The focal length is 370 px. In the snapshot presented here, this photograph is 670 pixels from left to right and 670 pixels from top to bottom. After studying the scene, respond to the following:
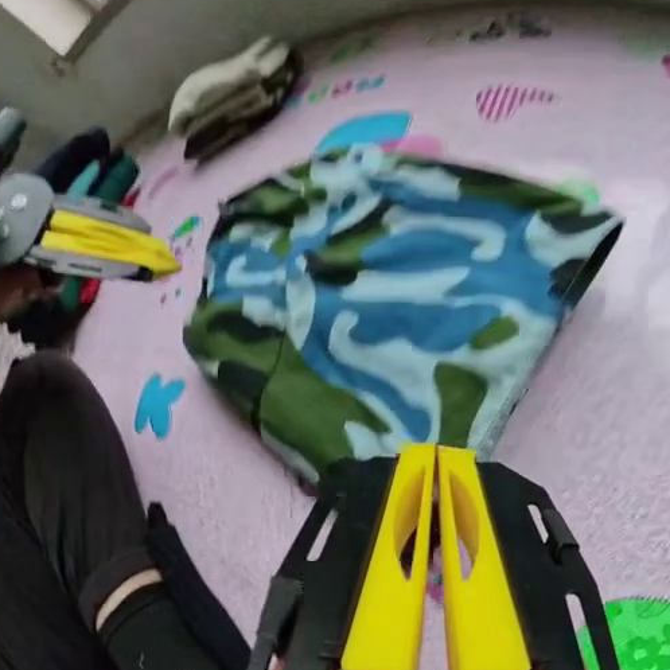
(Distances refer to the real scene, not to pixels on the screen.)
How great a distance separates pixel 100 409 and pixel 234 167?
1.471 ft

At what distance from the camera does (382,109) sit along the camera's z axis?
515mm

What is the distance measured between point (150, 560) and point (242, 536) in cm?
10.6

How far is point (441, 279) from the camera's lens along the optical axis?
26.4cm

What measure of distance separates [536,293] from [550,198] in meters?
0.082

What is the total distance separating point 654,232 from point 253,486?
0.424 m

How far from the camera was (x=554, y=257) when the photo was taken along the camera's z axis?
8.70 inches

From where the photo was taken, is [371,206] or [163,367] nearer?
[371,206]

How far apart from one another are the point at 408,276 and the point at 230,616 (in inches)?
13.07

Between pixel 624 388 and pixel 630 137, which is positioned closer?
pixel 624 388

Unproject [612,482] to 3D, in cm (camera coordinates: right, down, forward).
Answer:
(17.9, 8.8, 18.4)

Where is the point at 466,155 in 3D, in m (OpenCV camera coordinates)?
(0.130, -0.206, 0.389)

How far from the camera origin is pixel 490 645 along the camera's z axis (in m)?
0.045

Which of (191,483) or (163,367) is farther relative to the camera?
(163,367)

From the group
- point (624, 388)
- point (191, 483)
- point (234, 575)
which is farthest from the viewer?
point (191, 483)

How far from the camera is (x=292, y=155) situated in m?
0.565

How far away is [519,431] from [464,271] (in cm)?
12.1

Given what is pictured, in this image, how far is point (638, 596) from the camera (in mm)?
140

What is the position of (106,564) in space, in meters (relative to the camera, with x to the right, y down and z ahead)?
(-0.228, 0.187, 0.282)

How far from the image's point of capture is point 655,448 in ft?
0.583

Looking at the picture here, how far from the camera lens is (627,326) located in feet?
0.740

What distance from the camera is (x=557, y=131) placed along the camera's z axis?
0.350 m

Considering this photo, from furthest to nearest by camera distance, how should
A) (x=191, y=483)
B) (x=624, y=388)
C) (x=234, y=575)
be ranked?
(x=191, y=483) → (x=234, y=575) → (x=624, y=388)
